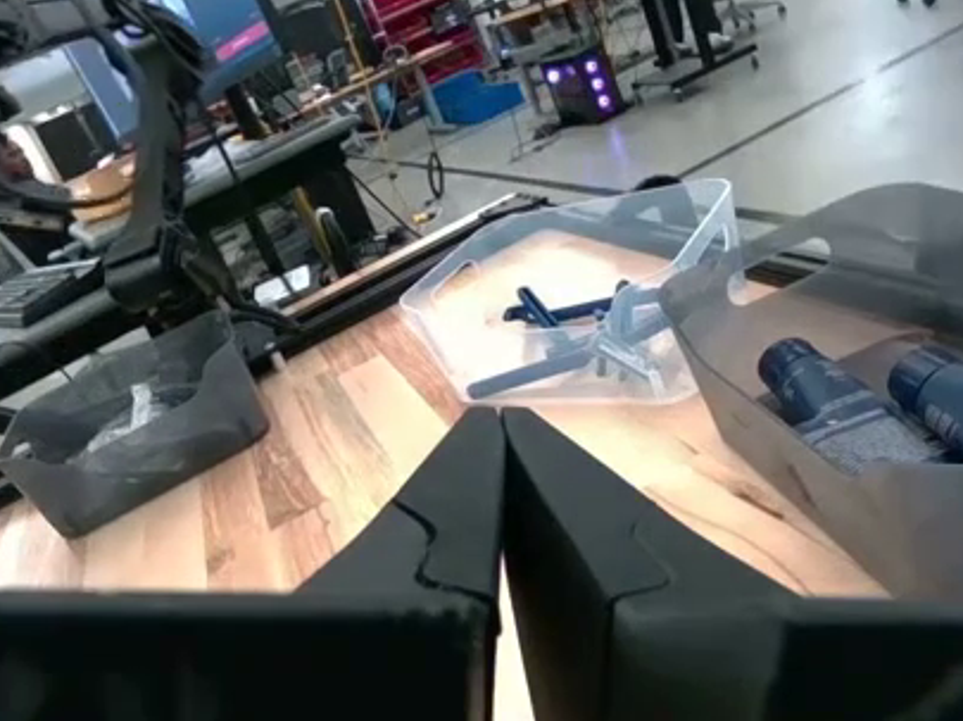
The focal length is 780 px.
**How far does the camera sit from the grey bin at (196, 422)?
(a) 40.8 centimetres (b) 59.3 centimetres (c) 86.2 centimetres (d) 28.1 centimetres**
(b) 59.3 centimetres

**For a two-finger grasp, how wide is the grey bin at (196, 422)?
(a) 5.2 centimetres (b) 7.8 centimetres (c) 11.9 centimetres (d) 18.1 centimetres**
(d) 18.1 centimetres

